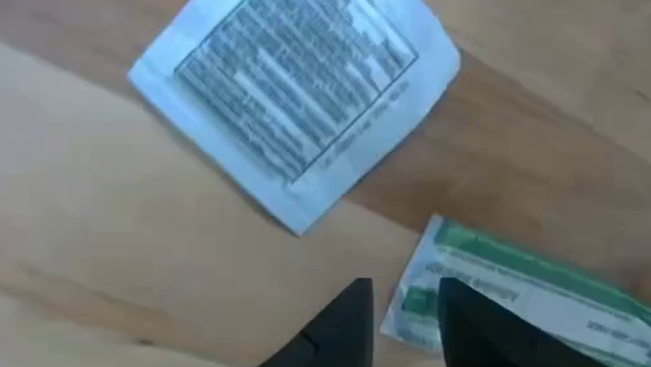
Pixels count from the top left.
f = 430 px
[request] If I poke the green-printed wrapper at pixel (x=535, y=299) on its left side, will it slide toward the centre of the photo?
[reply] No.
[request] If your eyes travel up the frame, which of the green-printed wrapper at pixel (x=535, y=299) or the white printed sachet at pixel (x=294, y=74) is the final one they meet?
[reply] The white printed sachet.
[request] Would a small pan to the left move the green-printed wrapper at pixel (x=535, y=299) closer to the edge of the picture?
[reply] Yes.
